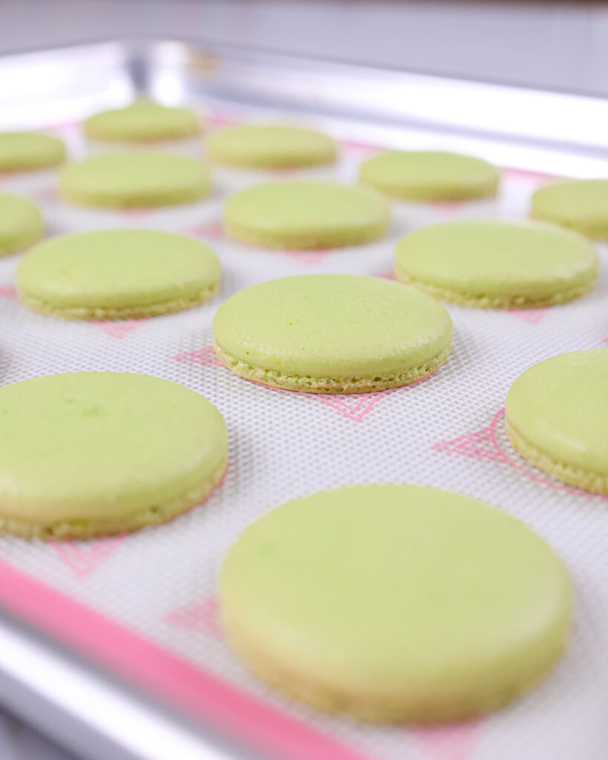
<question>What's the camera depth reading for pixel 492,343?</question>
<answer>around 25.1 cm</answer>
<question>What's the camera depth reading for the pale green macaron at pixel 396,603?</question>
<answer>around 16.8 cm</answer>
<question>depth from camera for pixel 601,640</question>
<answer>around 17.3 cm</answer>
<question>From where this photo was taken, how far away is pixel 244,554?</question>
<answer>around 17.9 cm</answer>
